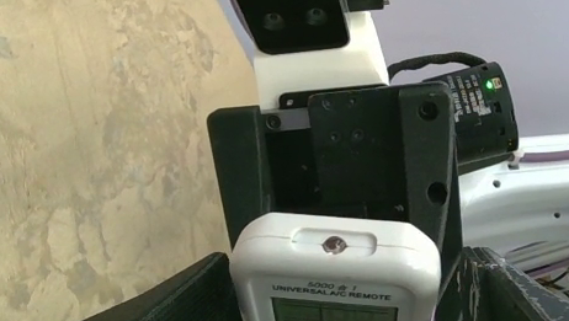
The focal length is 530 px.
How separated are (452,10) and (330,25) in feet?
1.61

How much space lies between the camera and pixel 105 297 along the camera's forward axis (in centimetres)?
39.2

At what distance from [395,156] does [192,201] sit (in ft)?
1.07

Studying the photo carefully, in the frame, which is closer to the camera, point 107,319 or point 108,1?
point 107,319

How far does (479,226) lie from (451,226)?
0.18 meters

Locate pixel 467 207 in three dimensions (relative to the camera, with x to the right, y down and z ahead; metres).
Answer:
(0.128, 0.033, 0.356)

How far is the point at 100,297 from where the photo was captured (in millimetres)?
388

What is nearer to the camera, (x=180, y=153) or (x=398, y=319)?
(x=398, y=319)

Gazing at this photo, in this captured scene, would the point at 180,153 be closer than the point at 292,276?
No

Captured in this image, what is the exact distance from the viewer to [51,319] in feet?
1.16

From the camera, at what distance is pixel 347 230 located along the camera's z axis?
11.8 cm

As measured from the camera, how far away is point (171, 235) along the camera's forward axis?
472mm

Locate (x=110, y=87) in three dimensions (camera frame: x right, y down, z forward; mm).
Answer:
(-141, -60, 472)

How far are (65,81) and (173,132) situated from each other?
11.3cm

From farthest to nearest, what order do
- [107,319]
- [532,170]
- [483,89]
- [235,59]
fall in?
1. [235,59]
2. [532,170]
3. [483,89]
4. [107,319]

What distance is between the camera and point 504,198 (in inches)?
14.09

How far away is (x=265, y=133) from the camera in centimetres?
23.5

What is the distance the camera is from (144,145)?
484 millimetres

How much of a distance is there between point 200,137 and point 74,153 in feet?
0.52

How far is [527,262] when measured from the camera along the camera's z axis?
2.388ft

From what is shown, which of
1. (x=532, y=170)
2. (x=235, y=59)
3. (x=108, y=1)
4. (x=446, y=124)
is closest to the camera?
(x=446, y=124)

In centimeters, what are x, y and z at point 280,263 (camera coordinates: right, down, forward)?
(-0.1, 2.2, 11.6)

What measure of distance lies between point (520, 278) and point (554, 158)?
0.983 feet
